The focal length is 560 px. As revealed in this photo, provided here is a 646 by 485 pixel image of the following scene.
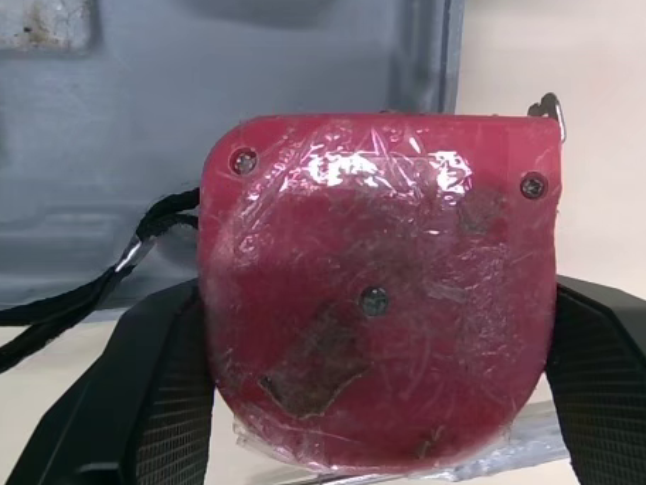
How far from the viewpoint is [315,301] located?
8.6cm

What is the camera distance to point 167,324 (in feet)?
0.264

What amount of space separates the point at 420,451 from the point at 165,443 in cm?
4.2

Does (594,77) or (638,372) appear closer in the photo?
(638,372)

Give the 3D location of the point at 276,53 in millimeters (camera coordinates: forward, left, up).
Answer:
(118, 10, 41)

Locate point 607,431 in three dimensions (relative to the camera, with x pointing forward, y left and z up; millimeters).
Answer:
(78, -40, -26)

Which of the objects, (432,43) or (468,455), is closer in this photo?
(468,455)

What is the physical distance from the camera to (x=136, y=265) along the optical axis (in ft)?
0.388

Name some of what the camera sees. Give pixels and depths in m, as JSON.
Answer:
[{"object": "red tape measure", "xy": [380, 280], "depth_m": 0.086}]

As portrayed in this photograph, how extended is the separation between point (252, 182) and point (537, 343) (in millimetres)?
52

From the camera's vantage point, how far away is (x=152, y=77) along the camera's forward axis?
11.7 cm

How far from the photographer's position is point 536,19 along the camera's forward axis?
0.425ft

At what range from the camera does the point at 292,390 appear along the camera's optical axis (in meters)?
0.088

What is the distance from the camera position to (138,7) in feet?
0.365

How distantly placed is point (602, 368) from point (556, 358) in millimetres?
15

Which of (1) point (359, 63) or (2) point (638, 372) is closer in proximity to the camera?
(2) point (638, 372)

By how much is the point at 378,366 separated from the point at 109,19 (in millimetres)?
86

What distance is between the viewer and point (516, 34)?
0.426 ft
